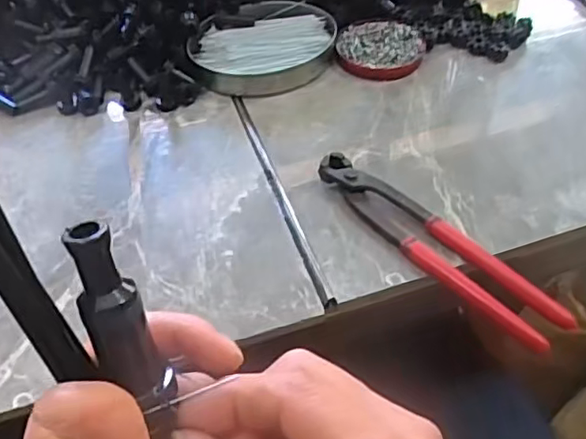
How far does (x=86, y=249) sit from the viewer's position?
0.593 ft

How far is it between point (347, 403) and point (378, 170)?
0.31 meters

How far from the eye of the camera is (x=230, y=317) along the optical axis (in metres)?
0.40

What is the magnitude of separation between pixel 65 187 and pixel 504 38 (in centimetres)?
40.6

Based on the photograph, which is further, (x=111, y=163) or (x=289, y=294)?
(x=111, y=163)

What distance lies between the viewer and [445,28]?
1.900ft

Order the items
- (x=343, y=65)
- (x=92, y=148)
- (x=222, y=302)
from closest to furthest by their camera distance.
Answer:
1. (x=222, y=302)
2. (x=92, y=148)
3. (x=343, y=65)

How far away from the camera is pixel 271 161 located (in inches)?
19.18

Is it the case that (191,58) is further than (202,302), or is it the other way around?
(191,58)

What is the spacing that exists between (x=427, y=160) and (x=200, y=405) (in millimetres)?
329

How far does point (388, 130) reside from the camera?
1.672 ft

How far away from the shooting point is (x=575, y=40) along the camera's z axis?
57.9 cm

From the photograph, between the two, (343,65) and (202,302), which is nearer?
(202,302)

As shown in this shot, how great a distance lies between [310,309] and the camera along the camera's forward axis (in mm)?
401

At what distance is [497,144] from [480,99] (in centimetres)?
6.0

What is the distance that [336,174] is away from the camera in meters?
0.46

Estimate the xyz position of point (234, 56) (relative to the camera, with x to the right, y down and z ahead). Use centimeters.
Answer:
(-5.2, -14.5, 55.0)

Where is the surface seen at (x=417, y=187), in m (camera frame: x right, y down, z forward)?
(0.094, -0.024, 0.467)

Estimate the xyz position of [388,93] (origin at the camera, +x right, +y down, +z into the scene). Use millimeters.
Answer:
(83, -110, 540)

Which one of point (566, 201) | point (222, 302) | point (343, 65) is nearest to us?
point (222, 302)

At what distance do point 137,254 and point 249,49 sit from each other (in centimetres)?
22.8

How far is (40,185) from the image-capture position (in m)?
0.48

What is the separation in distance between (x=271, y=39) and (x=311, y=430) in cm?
44.4
